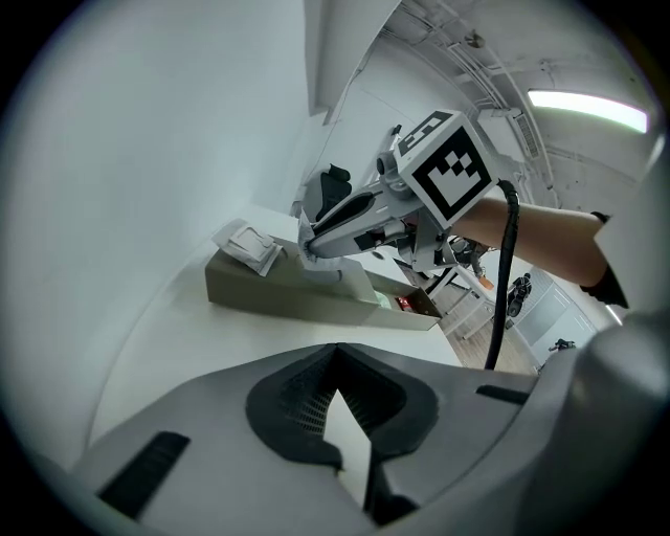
1. Let me check the distance from pixel (430, 248) to pixel (370, 133).
A) 414 cm B) 235 cm
B) 235 cm
2. Let me check the distance from pixel (286, 286) to pixel (238, 184).
A) 54 cm B) 35 cm C) 23 cm D) 15 cm
B) 35 cm
3. Let me check the distance from pixel (273, 126) to pixel (406, 127).
A) 227 cm B) 150 cm
A) 227 cm
4. What's nearer the camera in this picture, pixel (356, 334) or pixel (406, 127)?
A) pixel (356, 334) B) pixel (406, 127)
A) pixel (356, 334)
5. Of the two, pixel (273, 126) and pixel (370, 133), which is closest to the camera?
A) pixel (370, 133) B) pixel (273, 126)
B) pixel (273, 126)
6. Is it more than 40 cm from the camera to pixel (286, 286)?
A) Yes B) No
B) No
7. At what distance from the camera does pixel (430, 248) appear?
A) 7 cm B) 15 cm C) 4 cm
B) 15 cm
